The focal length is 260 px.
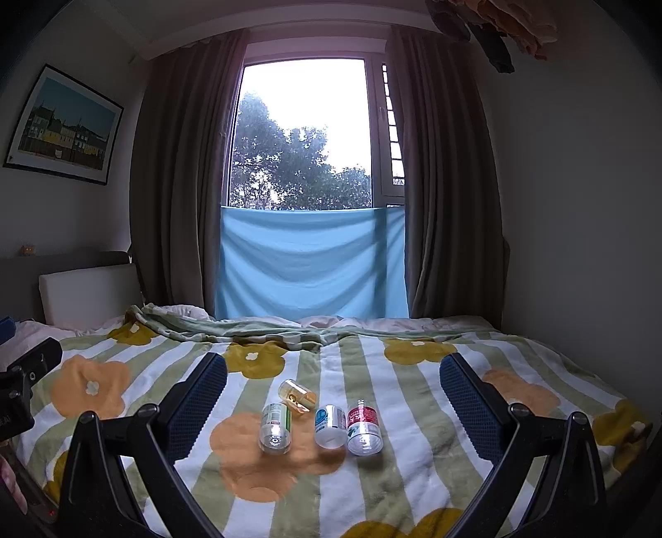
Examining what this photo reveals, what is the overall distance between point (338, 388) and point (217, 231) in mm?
1069

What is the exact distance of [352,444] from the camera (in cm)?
38.0

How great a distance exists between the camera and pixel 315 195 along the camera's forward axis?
54.69 inches

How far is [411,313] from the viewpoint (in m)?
1.340

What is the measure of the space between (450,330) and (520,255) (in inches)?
21.29

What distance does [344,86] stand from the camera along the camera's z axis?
1248 millimetres

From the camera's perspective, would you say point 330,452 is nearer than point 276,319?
Yes

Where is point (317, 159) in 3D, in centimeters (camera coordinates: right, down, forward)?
(-7.3, -70.6, 135.5)

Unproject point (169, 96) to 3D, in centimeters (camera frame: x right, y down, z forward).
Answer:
(-106.5, -122.4, 108.8)

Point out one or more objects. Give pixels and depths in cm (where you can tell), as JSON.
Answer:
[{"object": "window", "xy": [304, 132]}, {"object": "red-labelled cup", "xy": [364, 424], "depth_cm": 40.4}, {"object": "blue cloth", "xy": [310, 265], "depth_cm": 137.6}, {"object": "amber cup", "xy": [297, 395], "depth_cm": 53.7}, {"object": "blue-labelled cup", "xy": [331, 426], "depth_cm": 40.9}, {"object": "flowered blanket", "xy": [413, 475], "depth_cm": 31.9}]

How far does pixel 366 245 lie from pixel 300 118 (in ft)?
2.893

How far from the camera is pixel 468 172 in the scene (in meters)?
1.074

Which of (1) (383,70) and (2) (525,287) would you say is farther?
(1) (383,70)

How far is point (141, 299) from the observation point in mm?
1161

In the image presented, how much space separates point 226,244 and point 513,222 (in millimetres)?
1525

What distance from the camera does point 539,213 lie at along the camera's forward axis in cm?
78.9

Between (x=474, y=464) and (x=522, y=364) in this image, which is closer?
(x=474, y=464)

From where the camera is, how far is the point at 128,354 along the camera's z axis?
23.82 inches
